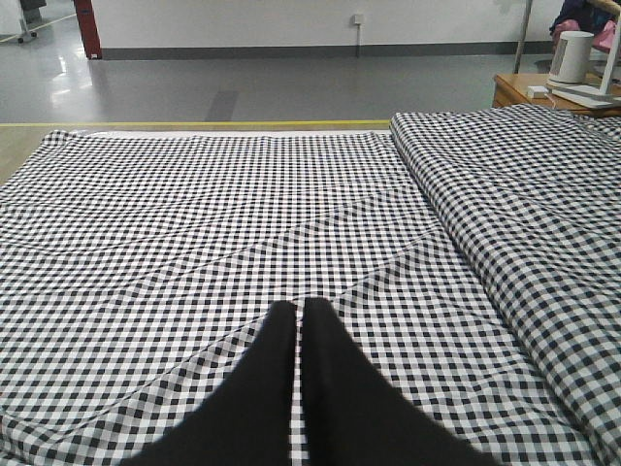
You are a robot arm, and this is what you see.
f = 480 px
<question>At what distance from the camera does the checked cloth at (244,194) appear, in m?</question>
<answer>I'd estimate 1.131 m.</answer>
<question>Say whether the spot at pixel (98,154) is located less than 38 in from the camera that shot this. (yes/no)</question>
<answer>No</answer>
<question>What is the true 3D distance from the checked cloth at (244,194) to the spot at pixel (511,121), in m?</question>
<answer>About 0.732 m.</answer>
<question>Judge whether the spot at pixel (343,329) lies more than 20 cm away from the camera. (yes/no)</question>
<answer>No</answer>
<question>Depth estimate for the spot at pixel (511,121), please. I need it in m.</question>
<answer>Its depth is about 1.273 m.</answer>
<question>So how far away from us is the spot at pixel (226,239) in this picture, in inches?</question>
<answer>Approximately 37.9 in.</answer>
